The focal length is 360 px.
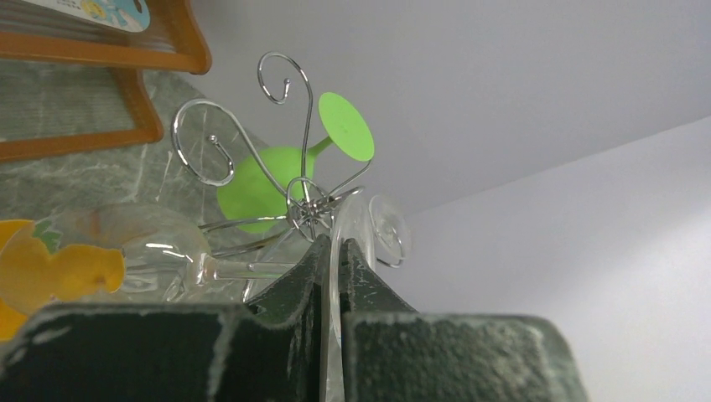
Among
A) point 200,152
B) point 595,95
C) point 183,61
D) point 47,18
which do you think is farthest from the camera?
point 595,95

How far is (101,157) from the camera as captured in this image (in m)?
0.48

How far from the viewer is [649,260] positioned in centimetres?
70.9

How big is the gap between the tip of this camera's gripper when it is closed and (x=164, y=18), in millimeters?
459

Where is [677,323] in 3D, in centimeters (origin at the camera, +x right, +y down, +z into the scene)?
(58.5, 21.8, 64.7)

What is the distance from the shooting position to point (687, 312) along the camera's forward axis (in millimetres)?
646

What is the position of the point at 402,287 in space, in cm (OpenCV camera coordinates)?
(13.0, 23.0, 98.7)

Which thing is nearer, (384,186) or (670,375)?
(670,375)

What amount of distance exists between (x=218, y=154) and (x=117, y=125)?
0.18 m

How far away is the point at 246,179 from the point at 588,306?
0.73 meters

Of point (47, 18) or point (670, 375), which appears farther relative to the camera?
point (670, 375)

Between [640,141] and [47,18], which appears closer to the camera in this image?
[47,18]

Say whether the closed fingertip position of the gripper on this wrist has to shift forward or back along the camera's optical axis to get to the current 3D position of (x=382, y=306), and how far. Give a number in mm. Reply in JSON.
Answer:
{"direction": "back", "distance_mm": 68}

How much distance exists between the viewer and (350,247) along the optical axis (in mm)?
131

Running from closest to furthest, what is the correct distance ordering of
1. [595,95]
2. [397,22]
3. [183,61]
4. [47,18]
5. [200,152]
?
[47,18]
[183,61]
[397,22]
[200,152]
[595,95]

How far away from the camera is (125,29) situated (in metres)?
0.39

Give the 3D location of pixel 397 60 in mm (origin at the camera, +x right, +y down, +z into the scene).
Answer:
(75, -253, 640)

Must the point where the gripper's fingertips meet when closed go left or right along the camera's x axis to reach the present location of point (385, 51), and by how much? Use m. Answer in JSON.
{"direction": "right", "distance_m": 0.059}

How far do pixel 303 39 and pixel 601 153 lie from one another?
73.4cm

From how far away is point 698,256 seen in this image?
67.3 centimetres

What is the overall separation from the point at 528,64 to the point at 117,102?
68.1 cm

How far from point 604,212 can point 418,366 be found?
0.94m

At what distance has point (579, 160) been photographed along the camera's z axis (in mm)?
874

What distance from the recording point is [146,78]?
58.3 centimetres

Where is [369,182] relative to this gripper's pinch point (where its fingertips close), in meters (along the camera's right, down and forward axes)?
(0.044, -0.072, 0.786)

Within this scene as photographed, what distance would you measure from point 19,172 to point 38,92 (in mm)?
109

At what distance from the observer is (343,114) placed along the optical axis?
0.35 meters
